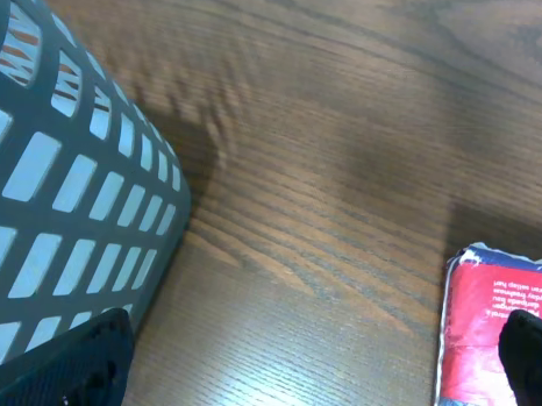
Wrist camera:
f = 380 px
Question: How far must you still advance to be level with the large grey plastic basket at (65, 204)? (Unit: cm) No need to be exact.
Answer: The large grey plastic basket at (65, 204) is 6 centimeters ahead.

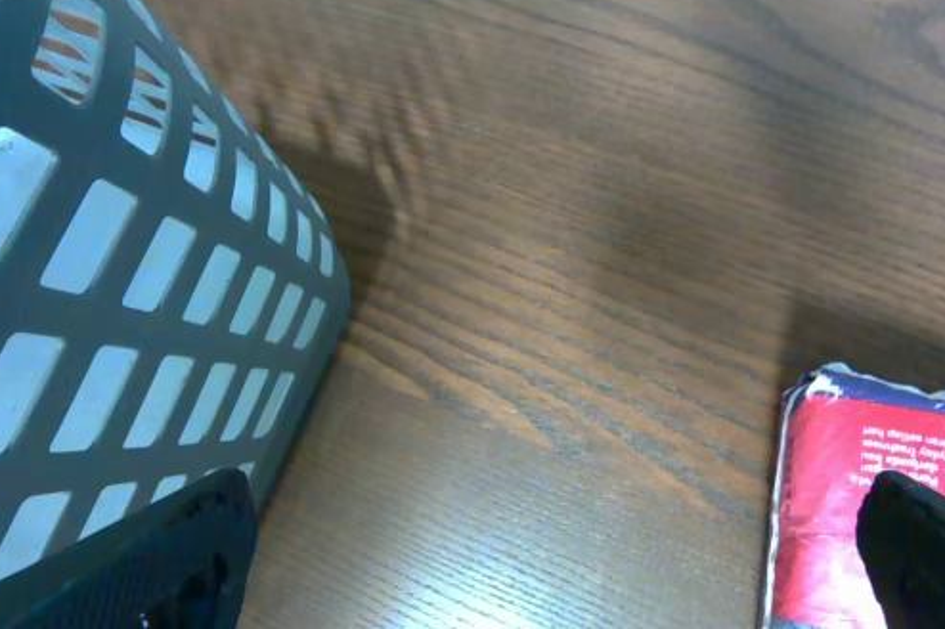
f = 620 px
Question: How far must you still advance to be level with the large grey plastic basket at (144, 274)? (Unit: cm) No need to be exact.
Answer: The large grey plastic basket at (144, 274) is 7 centimeters ahead.

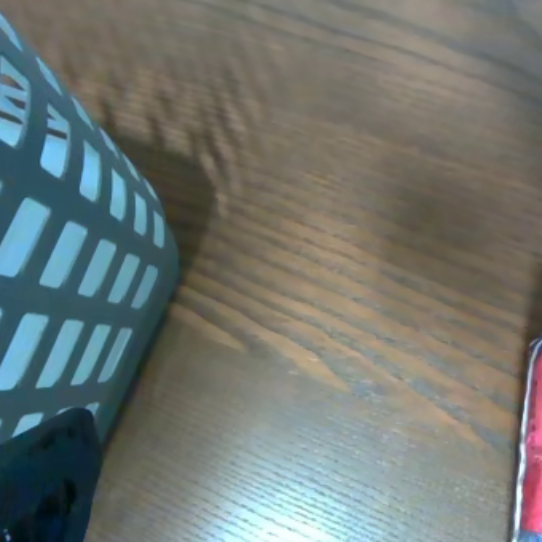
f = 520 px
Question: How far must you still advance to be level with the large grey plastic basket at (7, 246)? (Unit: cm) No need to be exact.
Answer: The large grey plastic basket at (7, 246) is 7 centimeters ahead.

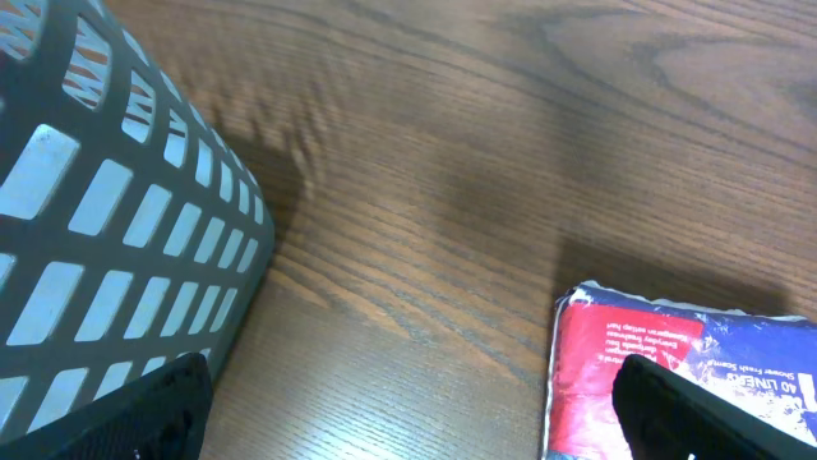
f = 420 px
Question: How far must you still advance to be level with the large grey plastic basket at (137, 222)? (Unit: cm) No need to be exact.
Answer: The large grey plastic basket at (137, 222) is 7 centimeters ahead.

